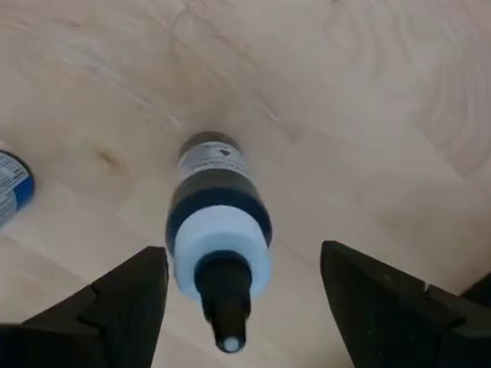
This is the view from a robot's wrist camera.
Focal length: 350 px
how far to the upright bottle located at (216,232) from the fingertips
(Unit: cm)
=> roughly 2.3 cm
